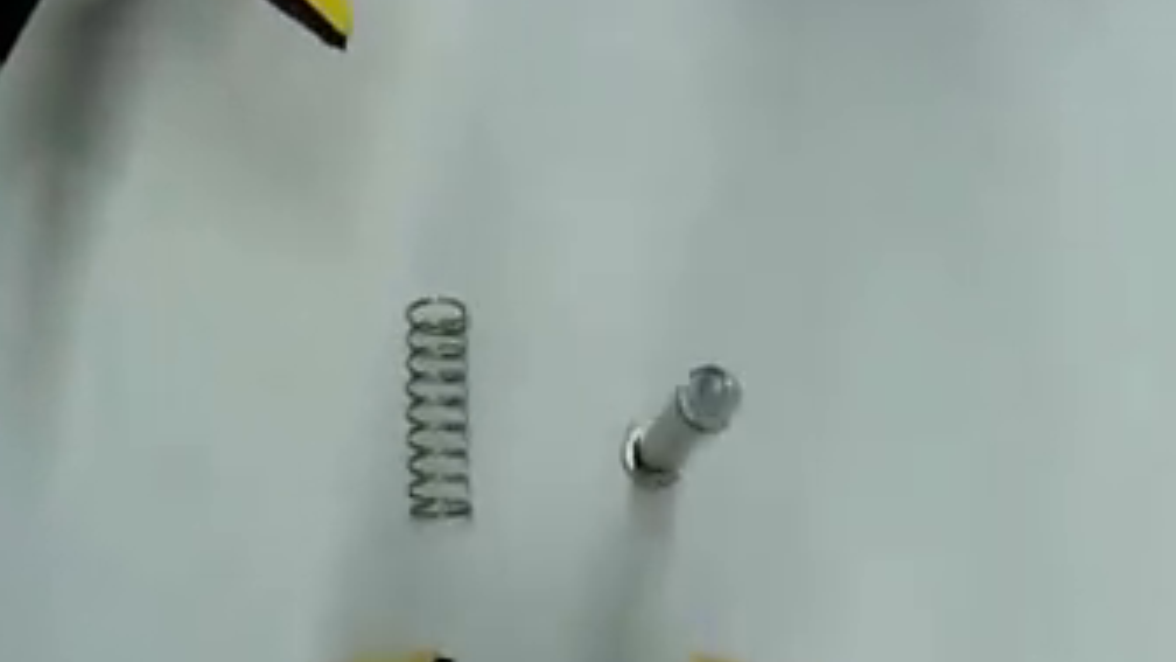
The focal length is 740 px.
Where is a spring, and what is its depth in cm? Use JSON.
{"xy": [439, 488], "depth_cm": 17.7}
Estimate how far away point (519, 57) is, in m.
0.22
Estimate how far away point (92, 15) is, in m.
0.23
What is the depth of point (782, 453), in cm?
18.3
